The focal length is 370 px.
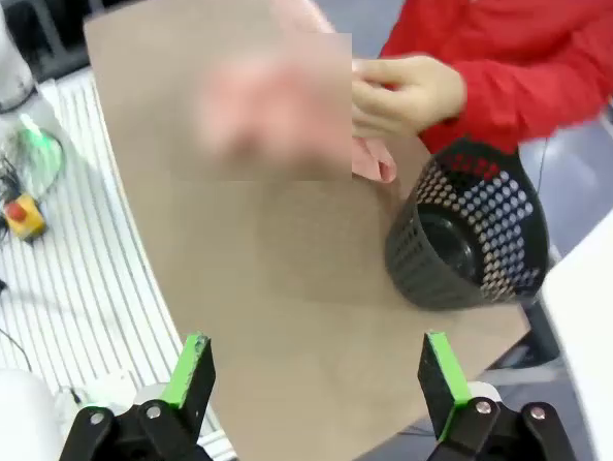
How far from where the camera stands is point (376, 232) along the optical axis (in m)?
0.671

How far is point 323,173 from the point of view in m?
0.697

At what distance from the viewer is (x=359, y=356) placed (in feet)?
1.924

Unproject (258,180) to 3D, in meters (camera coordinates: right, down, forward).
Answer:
(-0.087, -0.091, 0.670)

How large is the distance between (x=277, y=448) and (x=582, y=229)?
2.476 m

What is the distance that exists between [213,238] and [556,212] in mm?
2279

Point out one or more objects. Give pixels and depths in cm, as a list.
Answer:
- black perforated basket (468, 237): 68.2 cm

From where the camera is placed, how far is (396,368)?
590mm

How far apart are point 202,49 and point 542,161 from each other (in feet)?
7.516

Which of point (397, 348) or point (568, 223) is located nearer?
point (397, 348)

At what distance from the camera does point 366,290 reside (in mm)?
629

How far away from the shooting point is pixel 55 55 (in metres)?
1.496

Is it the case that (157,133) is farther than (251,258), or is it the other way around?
(157,133)

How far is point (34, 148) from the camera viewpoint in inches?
30.02

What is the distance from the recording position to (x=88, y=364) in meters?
0.624

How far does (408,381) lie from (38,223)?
2.670 feet

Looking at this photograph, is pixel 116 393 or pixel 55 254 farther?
pixel 55 254

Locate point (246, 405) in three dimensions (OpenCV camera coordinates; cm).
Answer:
(-9.4, 27.0, 52.8)
